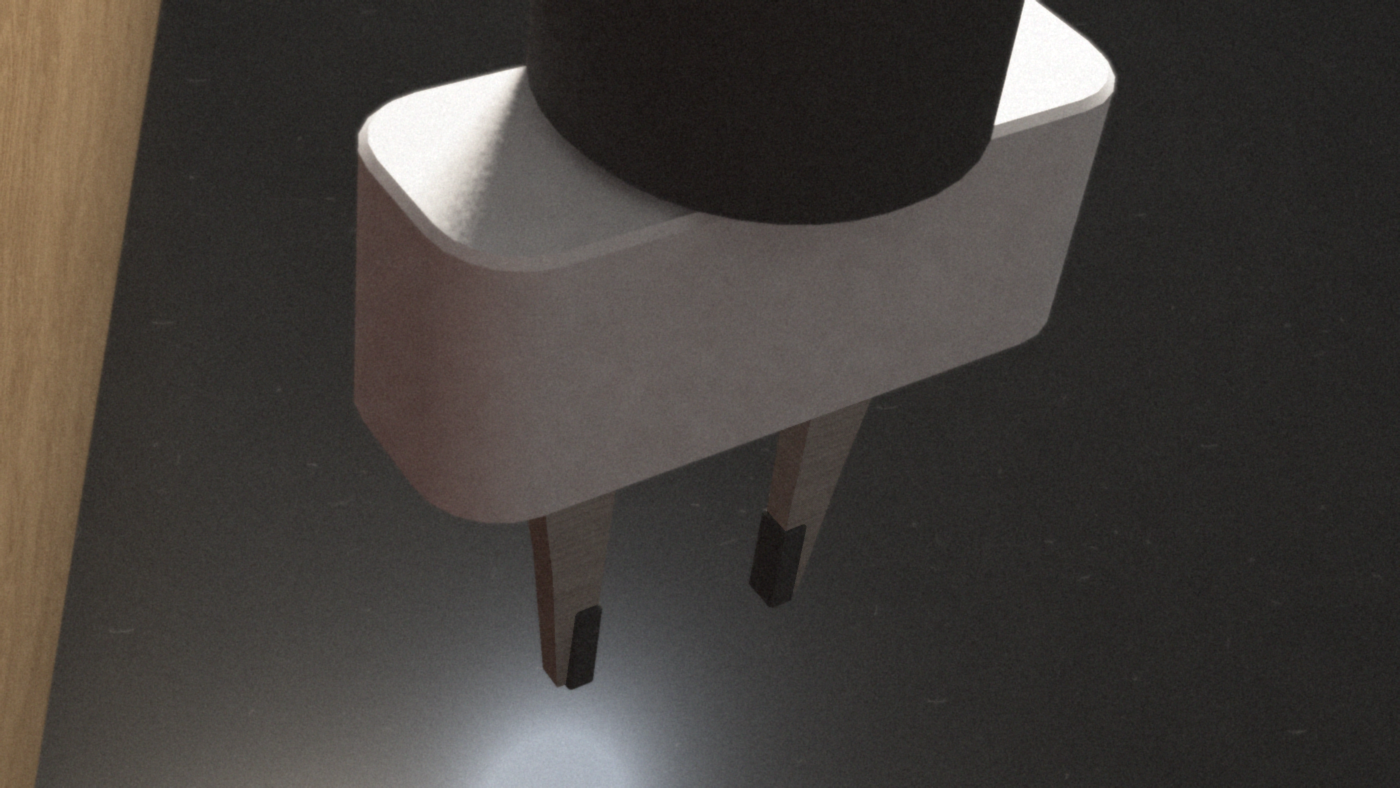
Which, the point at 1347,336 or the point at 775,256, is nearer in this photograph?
the point at 775,256

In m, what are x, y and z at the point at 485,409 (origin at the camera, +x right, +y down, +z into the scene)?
(-0.032, 0.002, 0.317)

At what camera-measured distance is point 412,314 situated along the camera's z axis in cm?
31.6

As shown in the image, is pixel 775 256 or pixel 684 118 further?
pixel 775 256

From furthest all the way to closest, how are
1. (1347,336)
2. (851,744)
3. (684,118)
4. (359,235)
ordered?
1. (1347,336)
2. (851,744)
3. (359,235)
4. (684,118)

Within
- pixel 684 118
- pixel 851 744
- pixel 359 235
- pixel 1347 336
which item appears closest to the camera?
pixel 684 118

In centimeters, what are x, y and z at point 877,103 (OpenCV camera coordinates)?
(2.5, -4.0, 29.9)

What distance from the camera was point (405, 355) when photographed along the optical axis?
32.3 cm

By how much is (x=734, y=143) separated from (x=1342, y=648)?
4.571ft

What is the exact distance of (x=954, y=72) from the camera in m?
0.30

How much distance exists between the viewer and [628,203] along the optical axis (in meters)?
0.31

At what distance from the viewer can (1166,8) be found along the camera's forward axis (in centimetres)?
213.3

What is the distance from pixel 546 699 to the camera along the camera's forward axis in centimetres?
138.7

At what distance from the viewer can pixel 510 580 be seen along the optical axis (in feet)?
4.74

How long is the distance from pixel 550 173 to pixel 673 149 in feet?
0.07

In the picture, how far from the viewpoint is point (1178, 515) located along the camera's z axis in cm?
164.6

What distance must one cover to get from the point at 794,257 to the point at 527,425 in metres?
0.05

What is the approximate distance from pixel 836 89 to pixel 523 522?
3.946 ft

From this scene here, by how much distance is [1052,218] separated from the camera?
0.36 meters

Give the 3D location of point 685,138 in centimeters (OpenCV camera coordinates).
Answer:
(-0.2, -3.6, 30.3)

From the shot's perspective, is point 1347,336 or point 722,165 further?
point 1347,336

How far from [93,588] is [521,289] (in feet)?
3.69

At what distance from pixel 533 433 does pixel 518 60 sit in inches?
60.54
